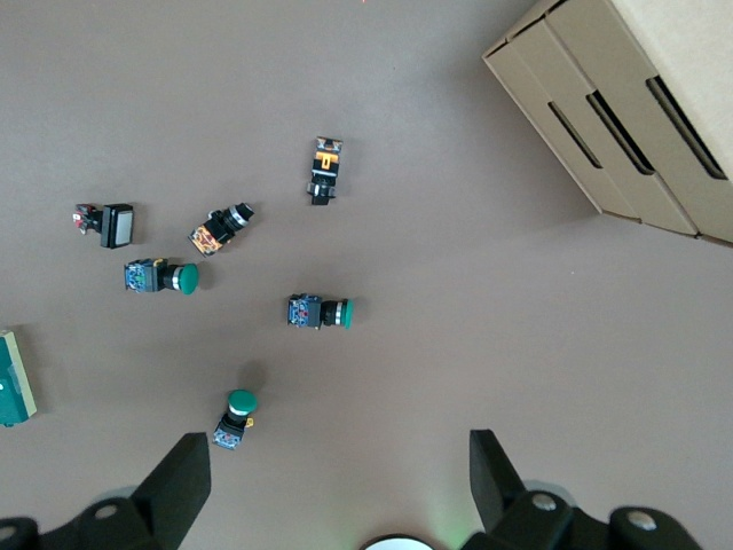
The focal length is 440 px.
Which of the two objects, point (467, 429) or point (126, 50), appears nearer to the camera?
point (126, 50)

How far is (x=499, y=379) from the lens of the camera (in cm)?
61.1

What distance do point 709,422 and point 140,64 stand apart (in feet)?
2.910

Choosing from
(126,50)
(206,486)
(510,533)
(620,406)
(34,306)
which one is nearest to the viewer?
(510,533)

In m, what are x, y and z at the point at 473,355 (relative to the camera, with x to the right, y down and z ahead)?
(0.141, 0.107, 0.600)

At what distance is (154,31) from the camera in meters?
0.479

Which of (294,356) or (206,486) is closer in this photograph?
(206,486)

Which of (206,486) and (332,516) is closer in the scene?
(206,486)

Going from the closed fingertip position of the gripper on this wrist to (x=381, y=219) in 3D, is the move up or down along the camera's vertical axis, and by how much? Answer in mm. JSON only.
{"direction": "up", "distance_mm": 130}

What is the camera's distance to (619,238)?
0.560m

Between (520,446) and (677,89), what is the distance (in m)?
0.518

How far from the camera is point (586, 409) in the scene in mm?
628

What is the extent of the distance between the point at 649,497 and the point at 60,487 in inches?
34.78

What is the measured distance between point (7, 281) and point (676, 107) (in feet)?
2.349

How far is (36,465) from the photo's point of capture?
0.630 m

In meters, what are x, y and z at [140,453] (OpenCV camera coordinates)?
(-0.328, 0.252, 0.629)

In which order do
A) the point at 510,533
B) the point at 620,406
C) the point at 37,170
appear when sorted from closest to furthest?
the point at 510,533 < the point at 37,170 < the point at 620,406

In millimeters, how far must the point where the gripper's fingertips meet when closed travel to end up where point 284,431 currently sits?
500

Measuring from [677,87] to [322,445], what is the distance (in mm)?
570

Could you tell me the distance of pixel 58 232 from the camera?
53.7 centimetres

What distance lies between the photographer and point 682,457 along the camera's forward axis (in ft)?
2.152

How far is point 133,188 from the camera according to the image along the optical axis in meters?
0.525

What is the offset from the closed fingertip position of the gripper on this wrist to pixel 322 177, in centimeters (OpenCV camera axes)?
(-4.2, -17.2, 33.4)

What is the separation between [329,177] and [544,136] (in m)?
0.257

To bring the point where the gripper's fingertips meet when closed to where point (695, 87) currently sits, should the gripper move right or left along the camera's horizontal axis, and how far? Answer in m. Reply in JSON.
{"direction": "right", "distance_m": 0.215}

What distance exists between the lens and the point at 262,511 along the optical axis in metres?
0.663

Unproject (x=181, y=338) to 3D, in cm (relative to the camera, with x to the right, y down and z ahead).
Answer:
(-24.7, 8.1, 58.1)
